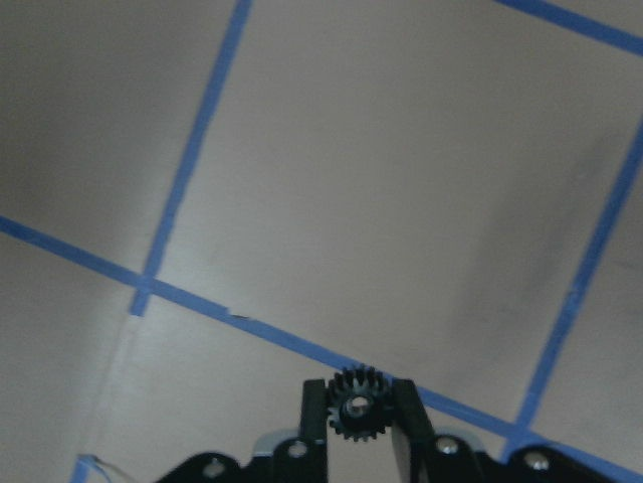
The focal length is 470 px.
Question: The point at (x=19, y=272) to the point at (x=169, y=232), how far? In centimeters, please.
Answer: 10.4 cm.

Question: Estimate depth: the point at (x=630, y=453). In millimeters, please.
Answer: 282 mm.

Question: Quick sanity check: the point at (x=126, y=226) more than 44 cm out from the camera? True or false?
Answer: False.

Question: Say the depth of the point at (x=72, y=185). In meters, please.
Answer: 0.294 m.

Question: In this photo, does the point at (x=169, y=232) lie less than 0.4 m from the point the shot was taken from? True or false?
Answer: True.

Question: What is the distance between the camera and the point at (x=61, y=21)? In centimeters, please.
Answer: 28.7 cm.

